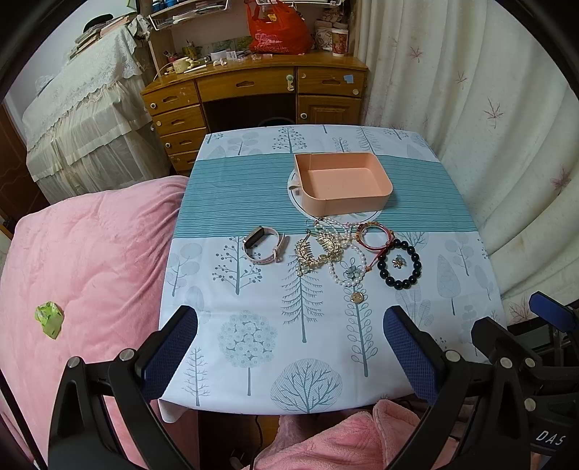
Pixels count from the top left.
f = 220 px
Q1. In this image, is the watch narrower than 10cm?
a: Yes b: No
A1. a: Yes

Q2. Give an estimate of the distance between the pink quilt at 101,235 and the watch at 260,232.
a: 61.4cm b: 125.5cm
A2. a: 61.4cm

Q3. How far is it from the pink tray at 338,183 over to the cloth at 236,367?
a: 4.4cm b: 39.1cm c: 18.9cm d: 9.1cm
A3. b: 39.1cm

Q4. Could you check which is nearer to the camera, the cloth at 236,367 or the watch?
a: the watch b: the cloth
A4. b: the cloth

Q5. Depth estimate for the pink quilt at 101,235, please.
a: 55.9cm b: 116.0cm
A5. a: 55.9cm

